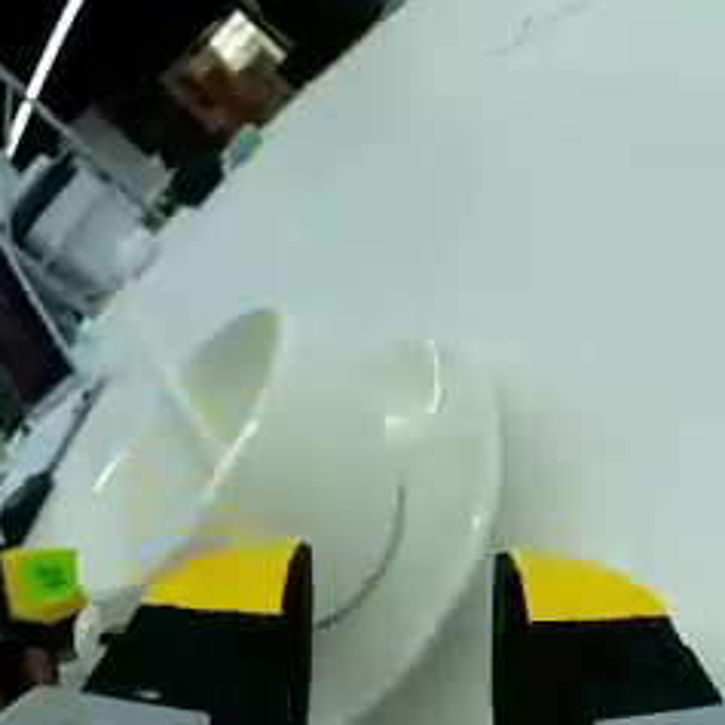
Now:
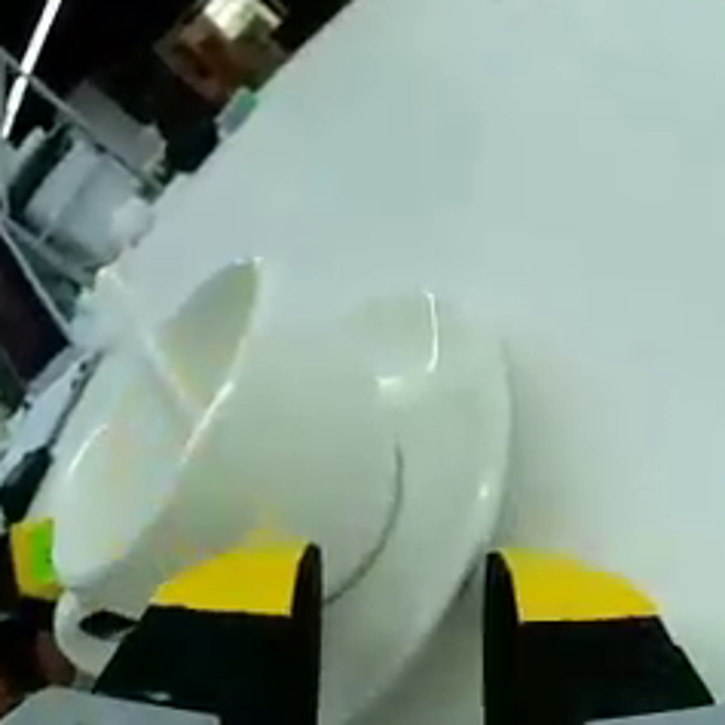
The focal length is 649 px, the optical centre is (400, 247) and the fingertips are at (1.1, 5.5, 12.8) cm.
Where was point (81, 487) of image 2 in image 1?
[100, 515]
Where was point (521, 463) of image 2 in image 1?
[512, 500]
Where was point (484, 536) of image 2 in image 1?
[475, 565]
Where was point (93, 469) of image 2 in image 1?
[113, 498]
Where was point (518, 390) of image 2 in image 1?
[511, 432]
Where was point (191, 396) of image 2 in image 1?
[215, 433]
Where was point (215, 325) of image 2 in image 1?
[239, 367]
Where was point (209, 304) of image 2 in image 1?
[232, 346]
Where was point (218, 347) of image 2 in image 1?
[242, 388]
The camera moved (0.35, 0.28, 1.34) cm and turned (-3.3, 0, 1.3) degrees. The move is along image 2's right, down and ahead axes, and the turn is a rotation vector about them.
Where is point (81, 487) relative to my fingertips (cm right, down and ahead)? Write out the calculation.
Same point in image 1: (100, 515)
Lens distortion: too large to triangulate
Depth ≈ 17.1 cm
Right of the camera ≈ -9.8 cm
Down from the camera ≈ 7.4 cm
Offset = (right, down, depth) − fingertips = (-9.8, 7.4, 17.1) − (1.1, 5.5, 12.8) = (-10.9, 1.9, 4.3) cm
Would closing now pinch that exact spot? no
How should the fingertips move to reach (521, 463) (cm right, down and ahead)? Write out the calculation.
Same point in image 1: (512, 500)
Lens distortion: too large to triangulate
Depth ≈ 15.4 cm
Right of the camera ≈ 3.0 cm
Down from the camera ≈ 5.4 cm
Offset = (right, down, depth) − fingertips = (3.0, 5.4, 15.4) − (1.1, 5.5, 12.8) = (1.9, -0.1, 2.6) cm
Would closing now pinch that exact spot? no
